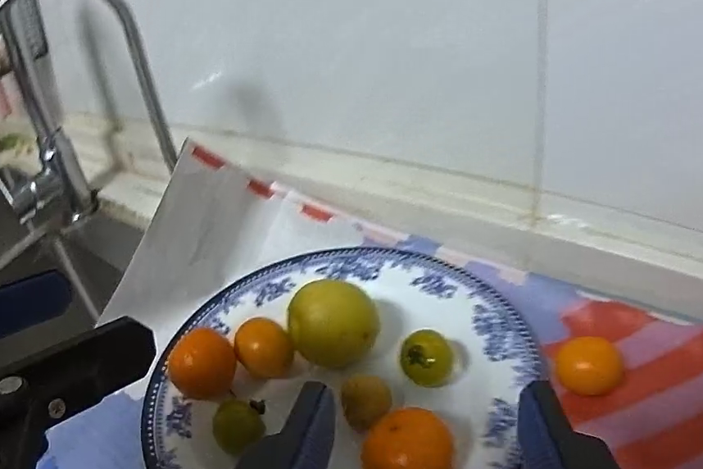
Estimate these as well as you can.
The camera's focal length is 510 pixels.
In this image, is the large yellow-green fruit at 329,316 narrower than 2.1 cm? Write 1 for yes and 0 for no.
0
From this vantage point, how far off is the large yellow-green fruit at 329,316?
25.7 cm
